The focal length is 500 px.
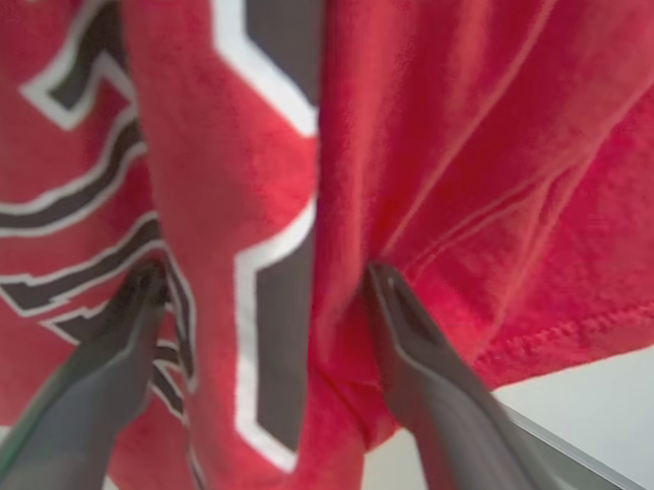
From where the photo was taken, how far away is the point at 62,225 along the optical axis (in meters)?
0.087

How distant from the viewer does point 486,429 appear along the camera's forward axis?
74 mm

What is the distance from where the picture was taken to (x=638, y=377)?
60.5 cm

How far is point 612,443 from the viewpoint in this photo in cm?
64.8

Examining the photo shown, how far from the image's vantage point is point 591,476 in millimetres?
677

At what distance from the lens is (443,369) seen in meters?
0.084
